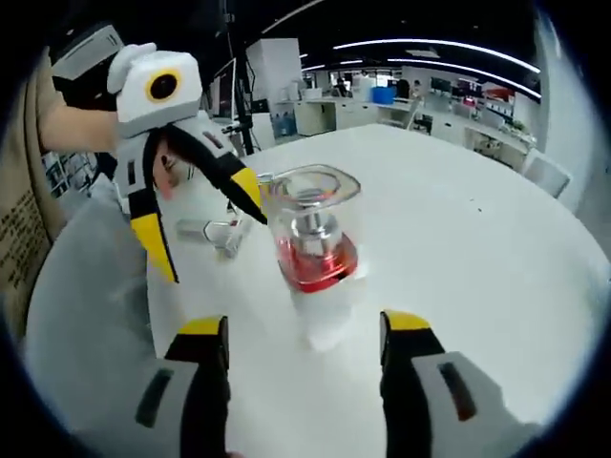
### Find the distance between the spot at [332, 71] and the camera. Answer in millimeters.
4385 millimeters

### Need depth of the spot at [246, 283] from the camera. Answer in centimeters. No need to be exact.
25 centimeters

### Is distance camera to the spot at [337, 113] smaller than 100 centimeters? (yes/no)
No

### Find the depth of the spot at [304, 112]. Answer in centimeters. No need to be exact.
332 centimeters

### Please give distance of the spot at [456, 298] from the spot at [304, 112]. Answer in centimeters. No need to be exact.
386 centimeters

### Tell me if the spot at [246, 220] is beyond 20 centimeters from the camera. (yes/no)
Yes

